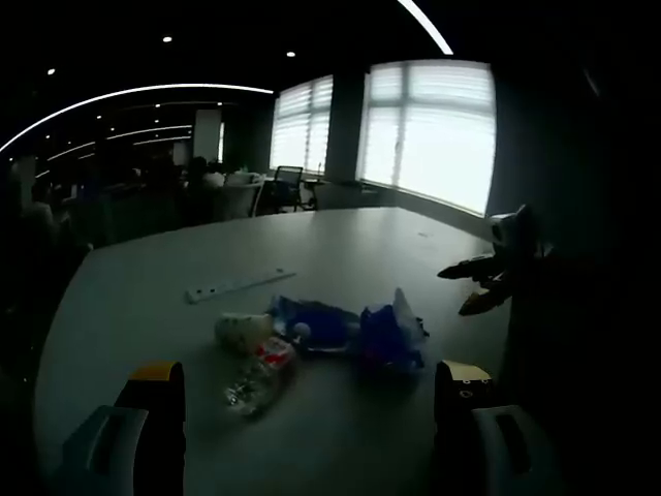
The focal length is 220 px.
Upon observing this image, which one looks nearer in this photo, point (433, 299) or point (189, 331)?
point (189, 331)

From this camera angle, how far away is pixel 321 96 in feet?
8.60

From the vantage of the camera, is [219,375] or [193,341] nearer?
[219,375]

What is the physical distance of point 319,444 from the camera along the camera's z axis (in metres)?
0.20

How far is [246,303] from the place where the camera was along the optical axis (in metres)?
0.45

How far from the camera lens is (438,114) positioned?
1.56 m

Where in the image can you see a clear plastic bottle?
[259, 374]

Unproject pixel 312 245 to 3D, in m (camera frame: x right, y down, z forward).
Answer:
(-0.032, -0.058, 0.753)

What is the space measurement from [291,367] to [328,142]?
3100mm

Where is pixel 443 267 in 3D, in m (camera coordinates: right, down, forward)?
(0.411, 0.016, 0.660)

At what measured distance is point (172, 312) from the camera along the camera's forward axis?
0.39 metres

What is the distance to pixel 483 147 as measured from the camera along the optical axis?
4.375ft

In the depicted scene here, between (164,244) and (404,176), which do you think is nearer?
(164,244)

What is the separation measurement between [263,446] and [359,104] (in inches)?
118.19

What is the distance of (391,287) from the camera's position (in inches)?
21.06

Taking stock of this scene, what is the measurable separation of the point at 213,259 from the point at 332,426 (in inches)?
22.06

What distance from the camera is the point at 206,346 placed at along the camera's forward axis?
0.33 m

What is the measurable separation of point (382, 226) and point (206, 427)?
100.0 cm
